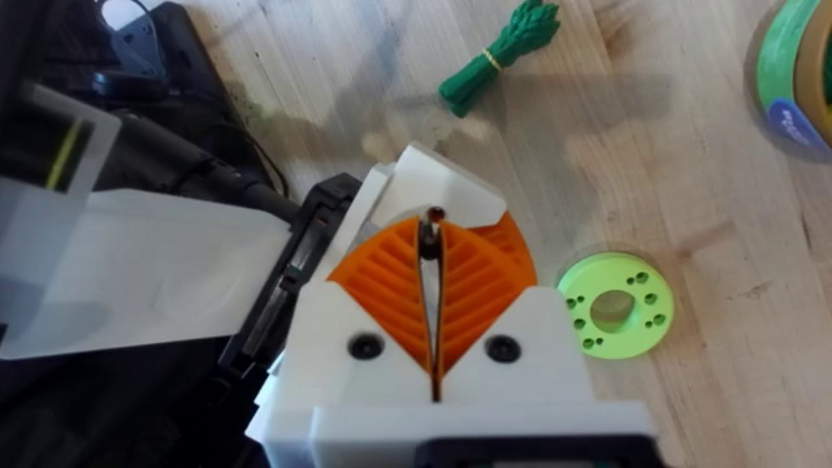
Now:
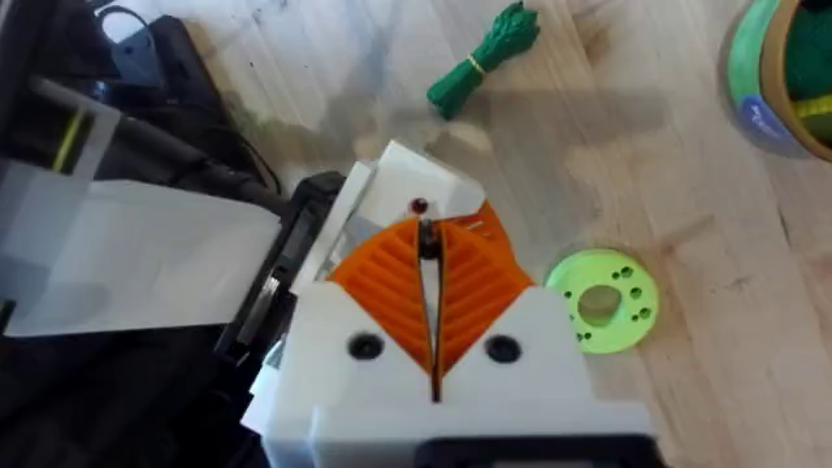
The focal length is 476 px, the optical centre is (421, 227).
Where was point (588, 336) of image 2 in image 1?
[599, 341]
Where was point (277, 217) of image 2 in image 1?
[287, 225]
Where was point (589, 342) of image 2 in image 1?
[601, 348]
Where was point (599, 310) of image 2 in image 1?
[612, 315]
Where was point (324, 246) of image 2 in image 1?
[335, 255]
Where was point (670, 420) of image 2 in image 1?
[679, 426]
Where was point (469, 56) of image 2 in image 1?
[485, 51]
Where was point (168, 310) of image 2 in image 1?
[172, 326]
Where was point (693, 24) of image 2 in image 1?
[721, 21]
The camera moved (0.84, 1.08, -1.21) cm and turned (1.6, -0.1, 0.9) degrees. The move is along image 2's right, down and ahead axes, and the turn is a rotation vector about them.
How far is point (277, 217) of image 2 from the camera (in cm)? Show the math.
In image 1: (287, 225)
Lens distortion: small
With the camera's turn undone = (287, 225) rotated by (-1.6, 0.1, -0.9) degrees = (288, 240)
Disparity in y = 240 − 217 = 23 px
Pixels from centre = 240 − 227 = 13 px
Depth = (focal length × move down − pixels from centre × move ahead) / disparity = (476 × 1.08 − 13 × (-1.21)) / 23 = (514.08 − (-15.73)) / 23 = 529.81 / 23 = 23.0 cm
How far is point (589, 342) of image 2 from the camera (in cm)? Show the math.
In image 1: (601, 348)
Lens distortion: small
With the camera's turn undone = (601, 348) rotated by (-1.6, 0.1, -0.9) degrees = (605, 359)
Disparity in y = 359 − 342 = 17 px
Pixels from centre = 359 − 227 = 132 px
Depth = (focal length × move down − pixels from centre × move ahead) / disparity = (476 × 1.08 − 132 × (-1.21)) / 17 = (514.08 − (-159.72)) / 17 = 673.8 / 17 = 39.6 cm
